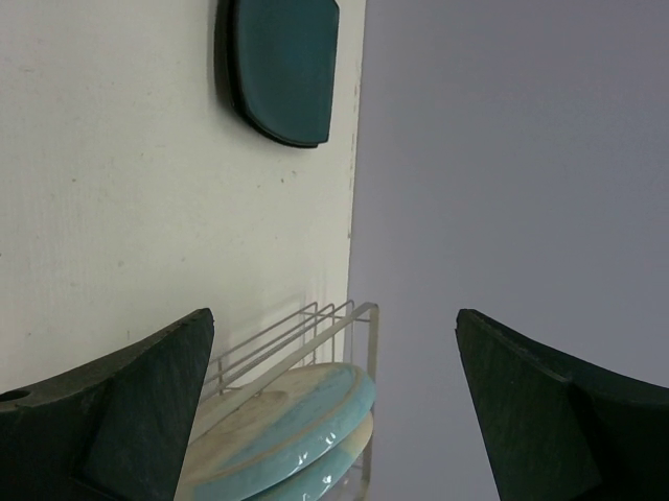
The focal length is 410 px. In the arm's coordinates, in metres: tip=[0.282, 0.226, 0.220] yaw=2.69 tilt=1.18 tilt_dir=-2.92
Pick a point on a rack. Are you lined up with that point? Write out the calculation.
Rack: at (296, 331)
Going straight down, the gripper lands at: (6, 254)
Offset right in the image ≈ 0.326 m
Offset up in the image ≈ -0.180 m
Image right, in the arm's axes = (cos(yaw), sin(yaw)) = (cos(2.69), sin(2.69)) = (-0.900, 0.436)
Image up, in the arm's axes = (-sin(yaw), cos(yaw)) = (-0.436, -0.900)
Move = offset right × image right + offset up × image up = 0.326 × (-0.900, 0.436) + (-0.180) × (-0.436, -0.900) = (-0.215, 0.304) m
Goal = tip + move = (0.282, 0.226) + (-0.215, 0.304) = (0.067, 0.530) m
Distance to move = √((-0.215)² + 0.304²) = 0.372 m
Lined up (within 0.02 m)? 0.372 ≥ 0.02, so no
